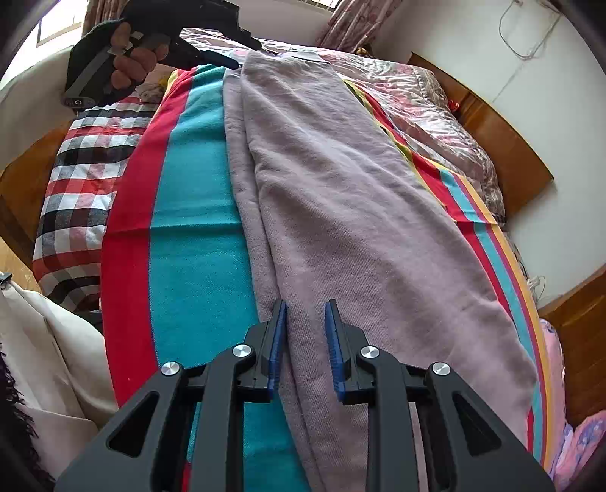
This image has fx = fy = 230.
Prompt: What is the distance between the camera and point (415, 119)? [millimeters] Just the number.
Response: 1080

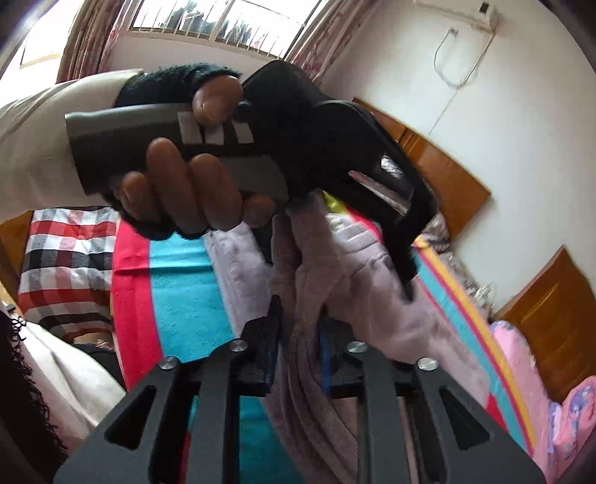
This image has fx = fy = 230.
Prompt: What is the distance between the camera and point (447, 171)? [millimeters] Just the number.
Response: 1311

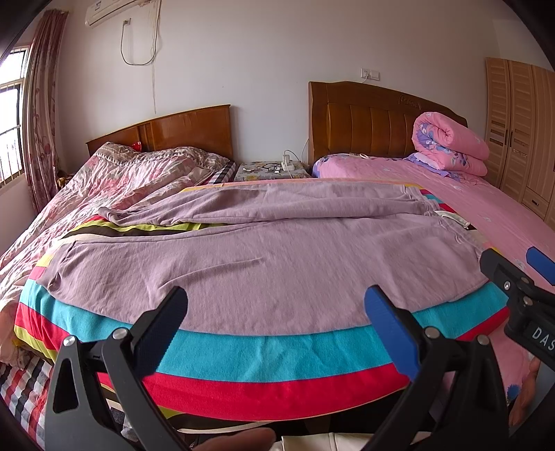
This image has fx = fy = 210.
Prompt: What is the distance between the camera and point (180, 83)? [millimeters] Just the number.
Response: 1310

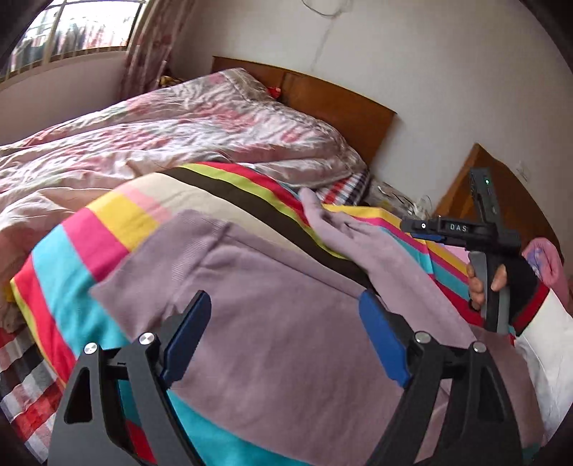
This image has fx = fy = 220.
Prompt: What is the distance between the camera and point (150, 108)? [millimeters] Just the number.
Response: 863

